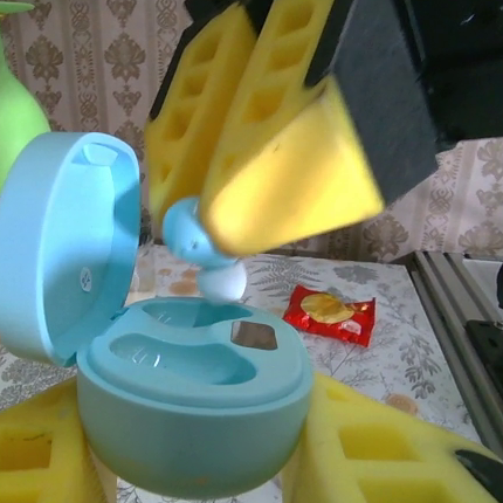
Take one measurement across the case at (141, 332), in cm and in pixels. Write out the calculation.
Real span ≈ 5.7 cm
Edge pixels: (6, 182), (271, 477)
Apparent span = sqrt((271 - 6)^2 + (477 - 182)^2) = 397 px
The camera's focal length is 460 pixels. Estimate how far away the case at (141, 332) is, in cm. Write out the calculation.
Distance = focal length * real span / apparent span = 460 * 5.7 / 397 = 6.6 cm
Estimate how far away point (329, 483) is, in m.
0.055
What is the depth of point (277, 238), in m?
0.099
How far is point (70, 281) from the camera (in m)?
0.083
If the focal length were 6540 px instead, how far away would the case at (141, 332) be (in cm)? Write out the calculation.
Distance = focal length * real span / apparent span = 6540 * 5.7 / 397 = 93.9 cm
